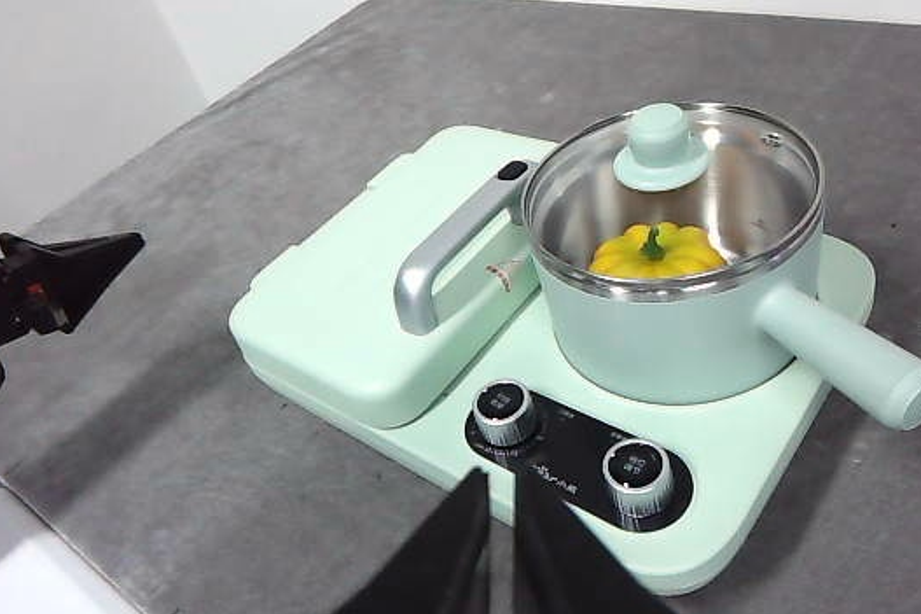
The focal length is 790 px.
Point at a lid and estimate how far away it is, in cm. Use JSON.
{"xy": [754, 191], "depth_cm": 42.9}
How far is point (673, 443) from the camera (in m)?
0.410
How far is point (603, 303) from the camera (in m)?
0.389
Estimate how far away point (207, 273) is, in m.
0.720
